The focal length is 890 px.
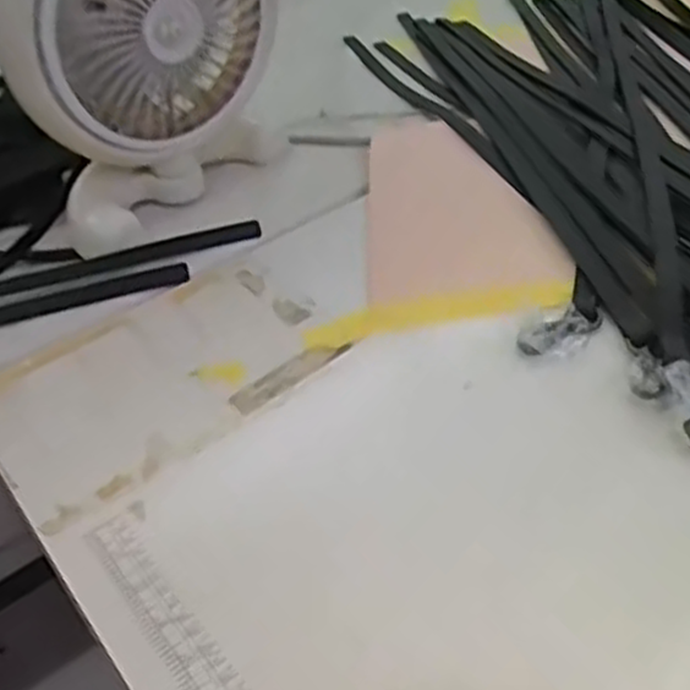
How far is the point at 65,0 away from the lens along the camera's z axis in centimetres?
60.2

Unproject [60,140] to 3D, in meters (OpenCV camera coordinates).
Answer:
(-0.231, -0.167, 0.730)

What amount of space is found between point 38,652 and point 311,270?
1.299ft

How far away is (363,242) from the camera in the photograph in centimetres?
64.9

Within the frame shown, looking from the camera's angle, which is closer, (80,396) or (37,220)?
(80,396)

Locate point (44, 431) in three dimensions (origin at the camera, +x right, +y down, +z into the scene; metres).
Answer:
(-0.174, 0.050, 0.530)

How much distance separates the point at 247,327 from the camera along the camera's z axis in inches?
22.74

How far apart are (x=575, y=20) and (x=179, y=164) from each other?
1.620 feet

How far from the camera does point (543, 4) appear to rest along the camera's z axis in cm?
101.4

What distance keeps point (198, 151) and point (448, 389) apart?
0.343 meters

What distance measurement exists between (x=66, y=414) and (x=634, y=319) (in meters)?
0.340

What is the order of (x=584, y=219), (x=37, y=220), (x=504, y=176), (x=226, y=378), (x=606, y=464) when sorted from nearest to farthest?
(x=606, y=464) < (x=226, y=378) < (x=584, y=219) < (x=504, y=176) < (x=37, y=220)

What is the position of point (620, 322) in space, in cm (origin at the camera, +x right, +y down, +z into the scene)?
(16.4, -1.3, 51.9)

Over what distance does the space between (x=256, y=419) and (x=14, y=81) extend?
13.60 inches

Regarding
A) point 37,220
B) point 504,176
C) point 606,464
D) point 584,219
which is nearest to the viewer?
point 606,464

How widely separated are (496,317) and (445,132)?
0.276 m

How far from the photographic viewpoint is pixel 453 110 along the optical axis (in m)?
0.805

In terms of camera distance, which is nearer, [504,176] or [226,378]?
[226,378]

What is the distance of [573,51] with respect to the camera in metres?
0.868

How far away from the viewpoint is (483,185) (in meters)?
0.655

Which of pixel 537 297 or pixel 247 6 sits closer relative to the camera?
pixel 537 297

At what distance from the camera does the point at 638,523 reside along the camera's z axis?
41.9 cm

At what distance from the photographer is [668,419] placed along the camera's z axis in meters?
0.459
